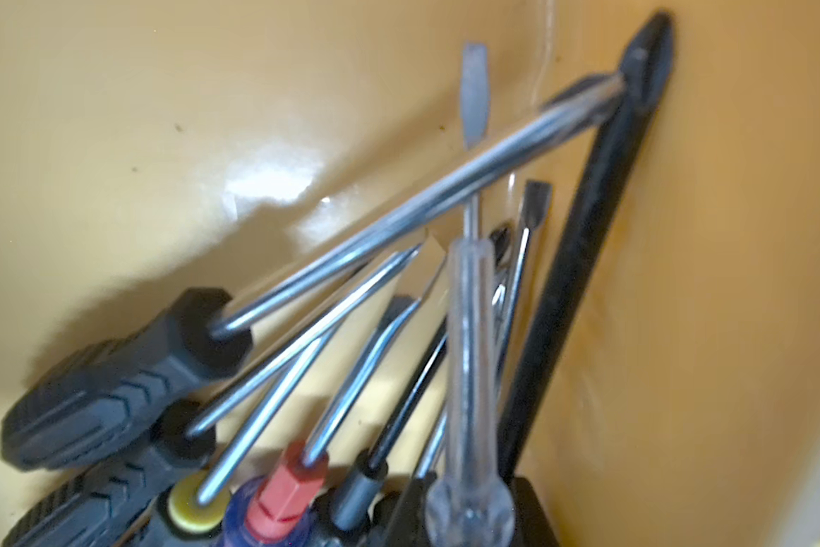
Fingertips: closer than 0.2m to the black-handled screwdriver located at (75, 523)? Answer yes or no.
yes
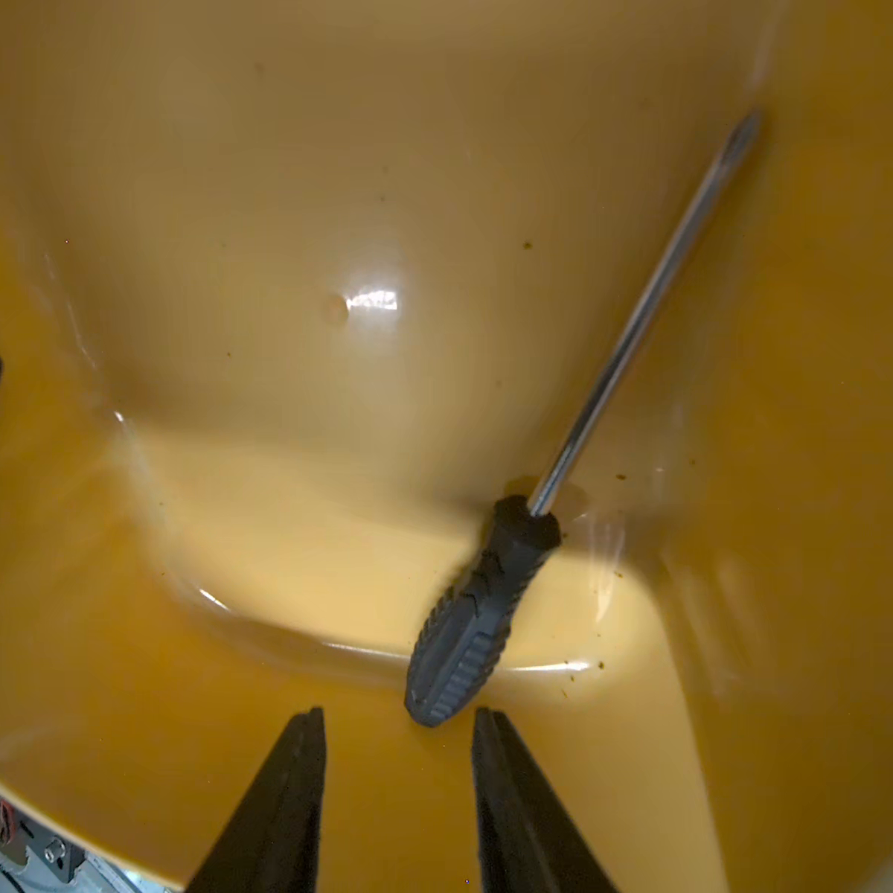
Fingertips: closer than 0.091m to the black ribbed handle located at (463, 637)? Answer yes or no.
yes
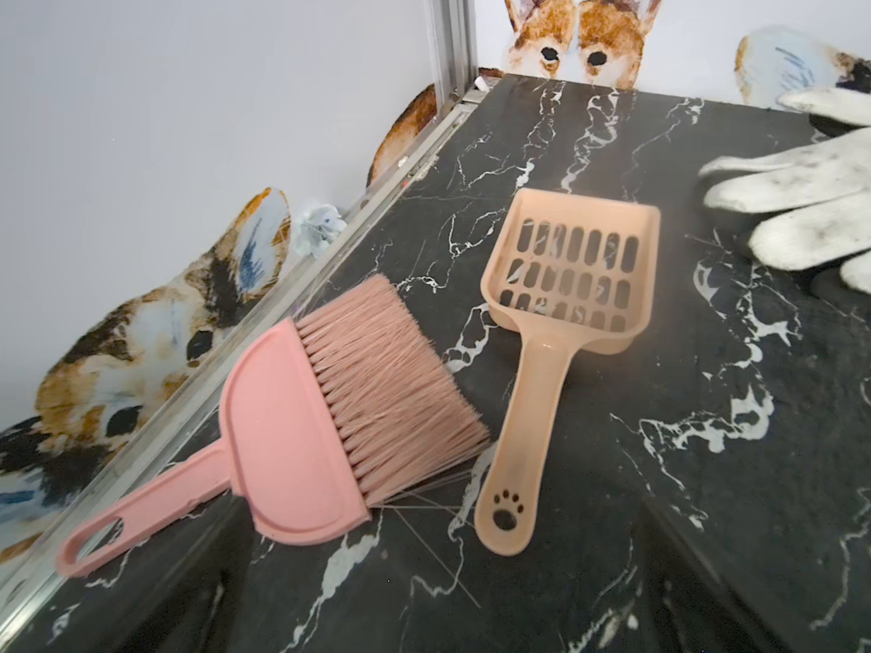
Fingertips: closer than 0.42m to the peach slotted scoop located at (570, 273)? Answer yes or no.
yes
